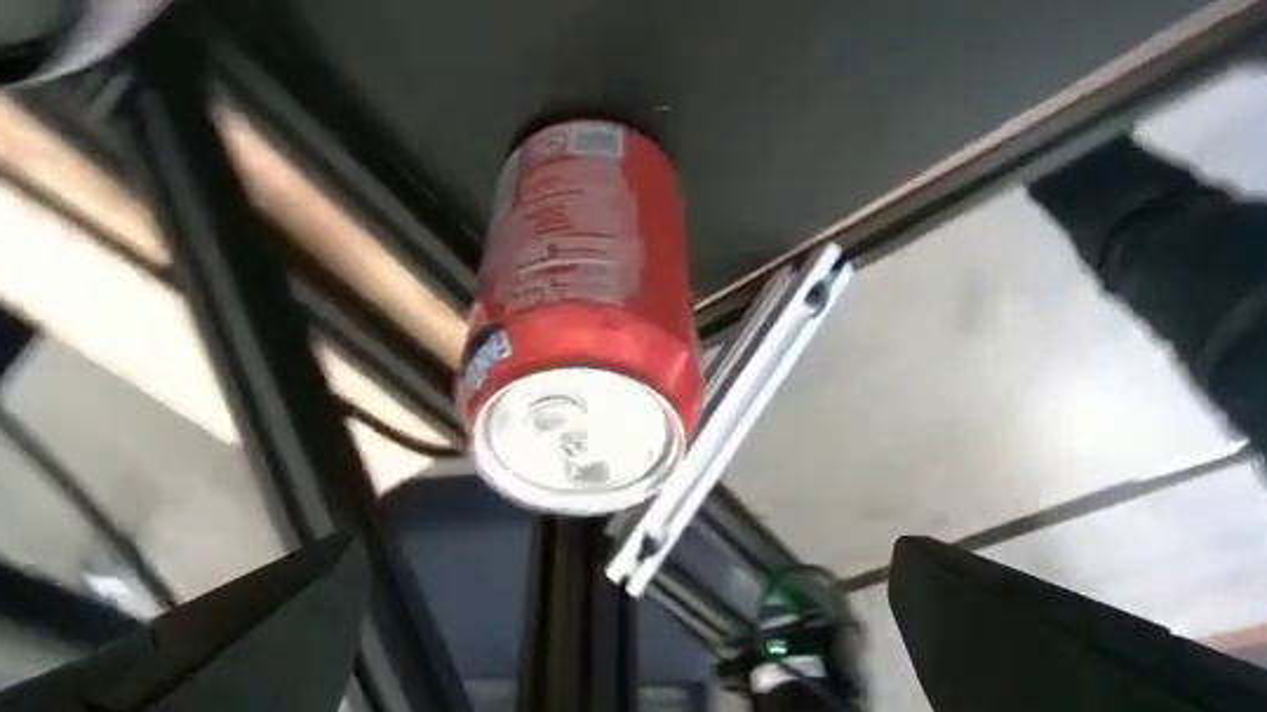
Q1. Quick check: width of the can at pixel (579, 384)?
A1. approx. 6.1 centimeters

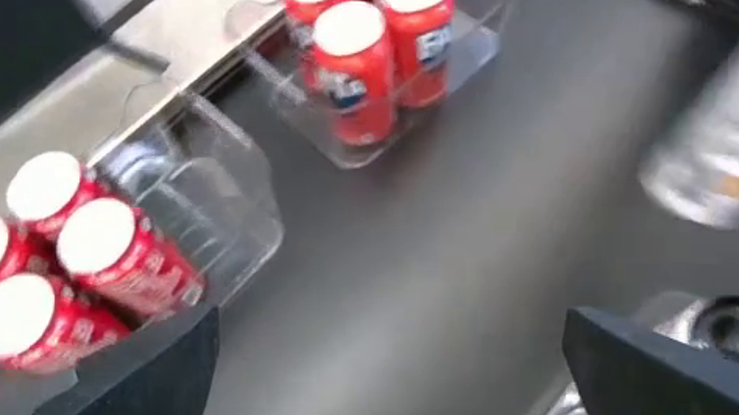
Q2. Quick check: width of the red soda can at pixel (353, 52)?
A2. approx. 6.0 centimeters

